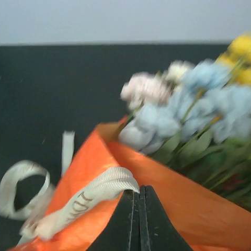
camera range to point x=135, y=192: 8.2 centimetres
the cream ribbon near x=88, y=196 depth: 11.8 centimetres
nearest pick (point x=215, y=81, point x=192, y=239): point x=192, y=239
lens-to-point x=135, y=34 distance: 55.9 centimetres
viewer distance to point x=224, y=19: 46.1 centimetres
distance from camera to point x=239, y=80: 27.7 centimetres
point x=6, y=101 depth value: 51.9 centimetres
